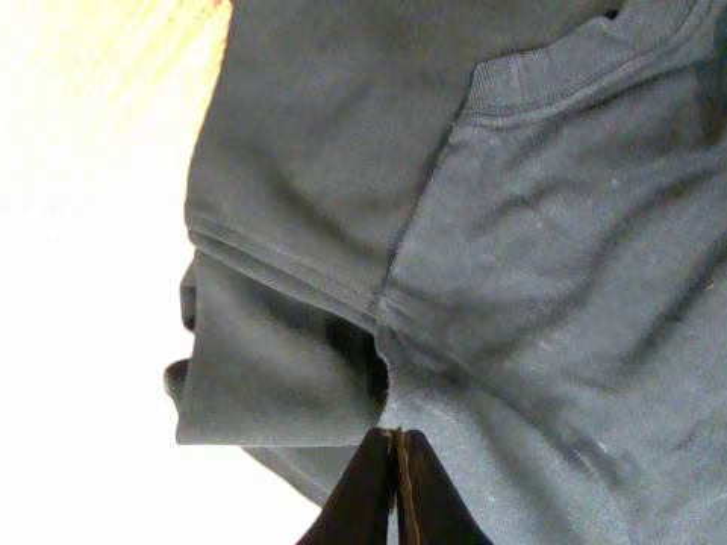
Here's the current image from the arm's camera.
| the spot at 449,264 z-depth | 0.18 m |
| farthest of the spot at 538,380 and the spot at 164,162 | The spot at 164,162 |
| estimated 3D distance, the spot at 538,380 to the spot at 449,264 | 0.06 m |
